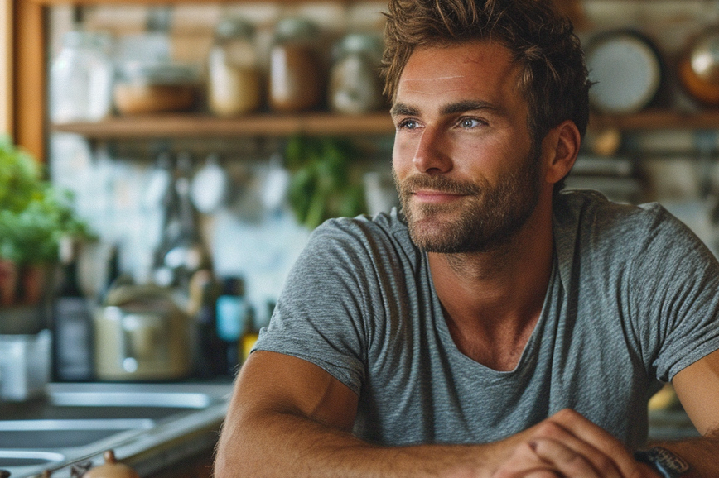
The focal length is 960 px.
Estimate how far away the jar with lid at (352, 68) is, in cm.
269.7
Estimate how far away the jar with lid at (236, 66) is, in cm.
276.2
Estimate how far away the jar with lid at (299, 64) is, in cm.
272.5
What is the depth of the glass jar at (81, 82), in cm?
280.3
